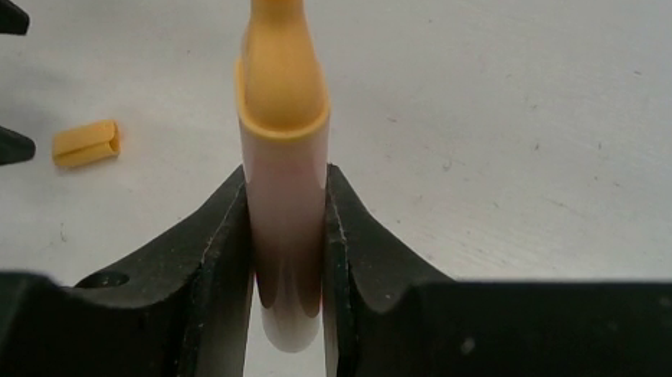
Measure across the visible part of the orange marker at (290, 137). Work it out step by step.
Real size: about 1.4 cm
Edge pixels: (242, 143), (327, 134)
Size in pixels = sqrt((327 - 242)^2 + (143 - 134)^2) = 85 px
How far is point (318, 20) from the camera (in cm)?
35.7
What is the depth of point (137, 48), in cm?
38.0
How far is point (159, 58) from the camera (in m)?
0.37
